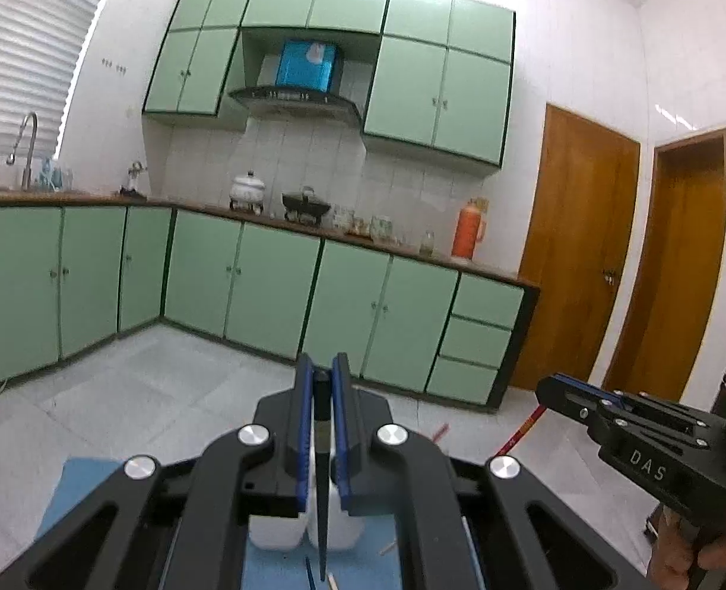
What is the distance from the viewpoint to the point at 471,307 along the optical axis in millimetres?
1868

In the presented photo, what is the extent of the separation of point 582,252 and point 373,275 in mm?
1589

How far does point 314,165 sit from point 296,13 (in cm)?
105.7

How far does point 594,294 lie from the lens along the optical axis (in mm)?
2313

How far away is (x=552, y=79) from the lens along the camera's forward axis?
2051mm

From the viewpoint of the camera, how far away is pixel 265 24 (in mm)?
1757

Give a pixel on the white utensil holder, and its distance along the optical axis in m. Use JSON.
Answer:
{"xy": [277, 532], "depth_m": 0.352}

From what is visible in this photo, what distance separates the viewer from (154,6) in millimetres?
1578

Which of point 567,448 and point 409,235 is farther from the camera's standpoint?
point 409,235

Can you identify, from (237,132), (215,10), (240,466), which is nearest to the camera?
(240,466)

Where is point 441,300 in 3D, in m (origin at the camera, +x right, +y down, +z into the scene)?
(0.413, 0.031, 1.878)

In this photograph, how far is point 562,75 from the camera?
2.033m

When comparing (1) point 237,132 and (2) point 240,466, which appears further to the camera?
(1) point 237,132

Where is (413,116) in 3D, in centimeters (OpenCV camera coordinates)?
(29.5, -95.9, 180.4)

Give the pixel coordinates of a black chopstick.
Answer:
(321, 485)

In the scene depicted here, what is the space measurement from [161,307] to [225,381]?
79.9 centimetres

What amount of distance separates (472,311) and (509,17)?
1.787 metres

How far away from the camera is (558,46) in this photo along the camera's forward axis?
6.506 feet

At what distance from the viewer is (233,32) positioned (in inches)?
70.31
